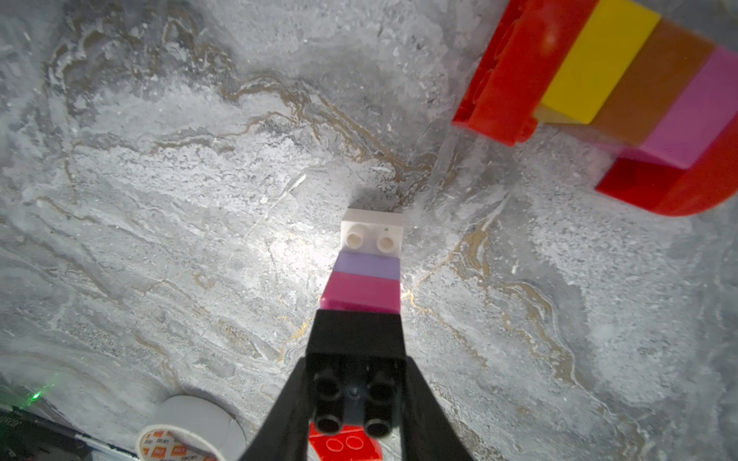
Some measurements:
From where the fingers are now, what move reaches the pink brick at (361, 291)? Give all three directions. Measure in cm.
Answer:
0.1 cm to the right, 1.6 cm up and 2.3 cm forward
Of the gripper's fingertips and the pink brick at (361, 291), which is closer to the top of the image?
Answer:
the pink brick at (361, 291)
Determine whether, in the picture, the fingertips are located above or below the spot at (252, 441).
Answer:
above
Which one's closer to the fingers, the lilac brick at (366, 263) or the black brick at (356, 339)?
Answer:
the black brick
